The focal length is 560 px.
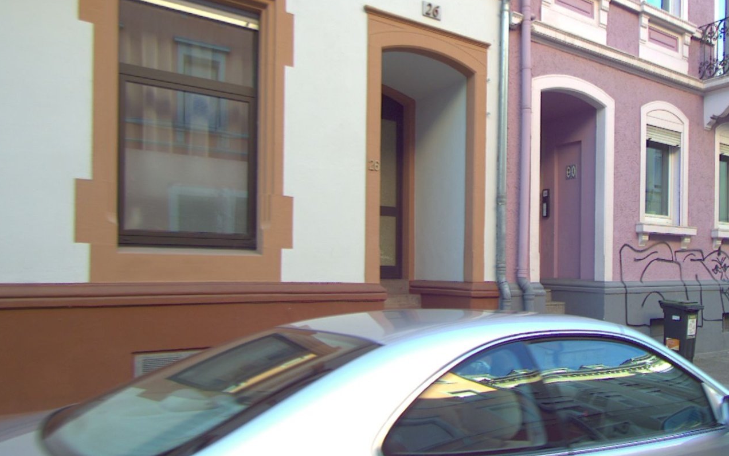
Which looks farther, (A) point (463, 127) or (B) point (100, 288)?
(A) point (463, 127)

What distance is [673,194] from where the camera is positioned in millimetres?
8772

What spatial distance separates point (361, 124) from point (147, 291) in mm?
2576

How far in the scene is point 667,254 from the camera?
8.55 meters

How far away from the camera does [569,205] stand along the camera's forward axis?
845 cm

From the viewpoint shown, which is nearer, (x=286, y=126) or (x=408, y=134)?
(x=286, y=126)

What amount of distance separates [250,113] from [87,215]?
174cm

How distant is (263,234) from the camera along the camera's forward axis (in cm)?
549

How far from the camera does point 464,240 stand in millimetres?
6762

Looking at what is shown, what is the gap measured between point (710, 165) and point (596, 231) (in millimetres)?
3129

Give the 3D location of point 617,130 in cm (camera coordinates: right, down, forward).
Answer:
(371, -139, 796)

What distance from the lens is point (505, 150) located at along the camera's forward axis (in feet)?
23.1

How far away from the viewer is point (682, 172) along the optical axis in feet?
28.6

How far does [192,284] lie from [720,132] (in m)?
9.06

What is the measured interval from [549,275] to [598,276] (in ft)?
3.04

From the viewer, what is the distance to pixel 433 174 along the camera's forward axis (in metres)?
7.39

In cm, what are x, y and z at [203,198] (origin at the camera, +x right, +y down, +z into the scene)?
(-150, -26, 562)

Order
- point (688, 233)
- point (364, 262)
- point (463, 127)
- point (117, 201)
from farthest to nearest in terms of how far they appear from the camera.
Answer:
point (688, 233) > point (463, 127) > point (364, 262) > point (117, 201)

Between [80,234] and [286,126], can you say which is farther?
[286,126]

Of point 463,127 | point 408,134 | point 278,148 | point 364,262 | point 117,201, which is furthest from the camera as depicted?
point 408,134

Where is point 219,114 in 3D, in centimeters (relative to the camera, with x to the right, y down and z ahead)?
(-240, -183, 1008)

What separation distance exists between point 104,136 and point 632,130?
22.7ft

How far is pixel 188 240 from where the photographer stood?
5395mm
